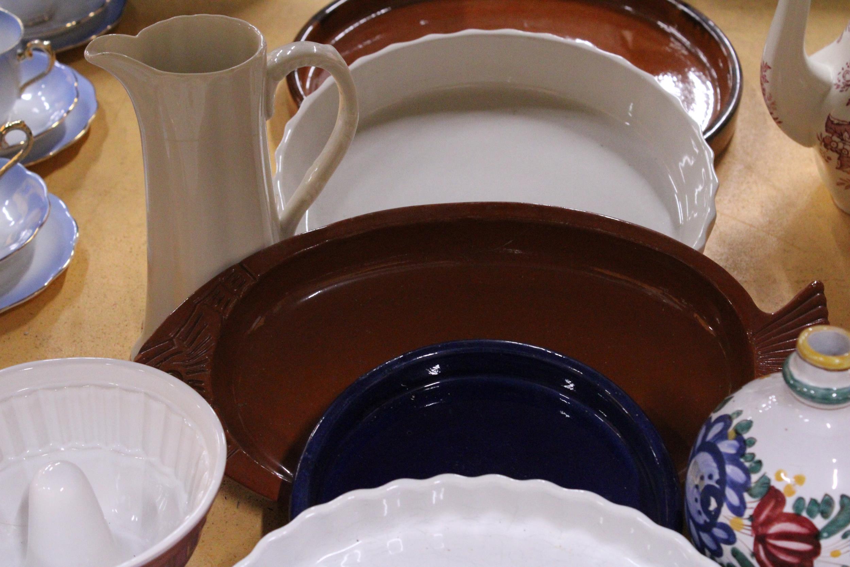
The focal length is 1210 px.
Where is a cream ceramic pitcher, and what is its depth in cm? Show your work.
Pixel: (213, 143)
Edges: (134, 352), (221, 18)
Apparent size = √((221 − 134)² + (352 − 18)²) = 345 px
Real size ≈ 21.1 cm
Depth = focal length × real size ÷ apparent size = 1210 × 21.1 ÷ 345 = 74.0 cm
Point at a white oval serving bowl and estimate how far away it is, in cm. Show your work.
Pixel: (509, 135)
Edges: (291, 121), (710, 149)
Apparent size = √((710 − 291)² + (149 − 121)²) = 420 px
Real size ≈ 33.6 cm
Depth = focal length × real size ÷ apparent size = 1210 × 33.6 ÷ 420 = 96.8 cm
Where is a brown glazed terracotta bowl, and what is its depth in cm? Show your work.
Pixel: (468, 295)
Edges: (141, 351), (825, 300)
Apparent size = √((825 − 141)² + (351 − 300)²) = 686 px
Real size ≈ 43.6 cm
Depth = focal length × real size ÷ apparent size = 1210 × 43.6 ÷ 686 = 76.9 cm
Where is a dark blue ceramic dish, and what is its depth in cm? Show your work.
Pixel: (490, 428)
Edges: (320, 421), (657, 435)
Apparent size = √((657 − 320)² + (435 − 421)²) = 337 px
Real size ≈ 19.2 cm
Depth = focal length × real size ÷ apparent size = 1210 × 19.2 ÷ 337 = 68.9 cm
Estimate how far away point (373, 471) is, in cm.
68.0
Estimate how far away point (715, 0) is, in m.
1.28
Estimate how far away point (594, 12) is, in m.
1.15
